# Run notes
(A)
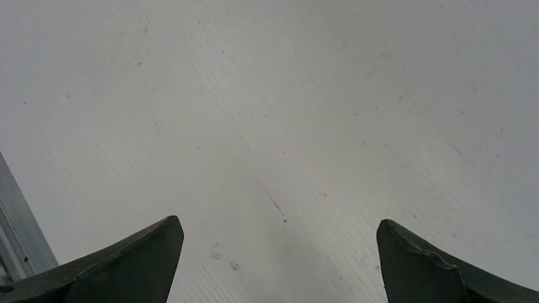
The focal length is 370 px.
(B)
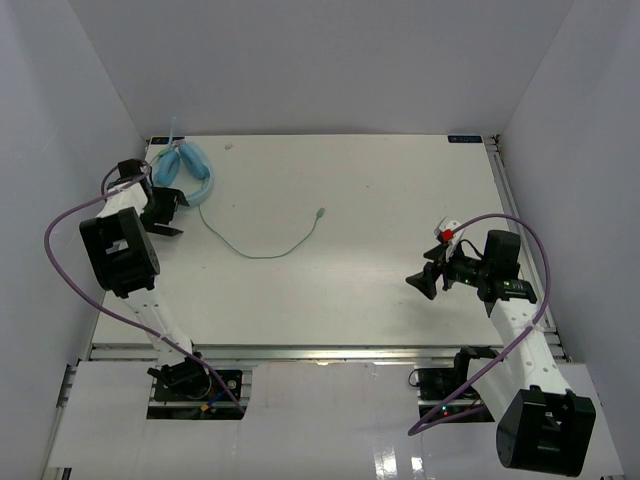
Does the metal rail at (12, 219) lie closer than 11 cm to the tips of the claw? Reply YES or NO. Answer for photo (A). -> NO.
